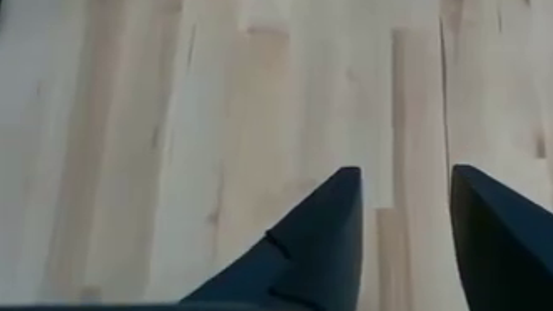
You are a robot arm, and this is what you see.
Guess how far the point at <9, 154> is from the lens. Give it in millimeters. Format: JSON

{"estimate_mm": 435}

The point at <192, 261> is how far from the camera in millimeters? Format: JSON

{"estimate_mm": 415}

I want to know how far the point at <192, 261> is from the point at <517, 295>. Give it in millimeters. Format: JSON

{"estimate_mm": 360}

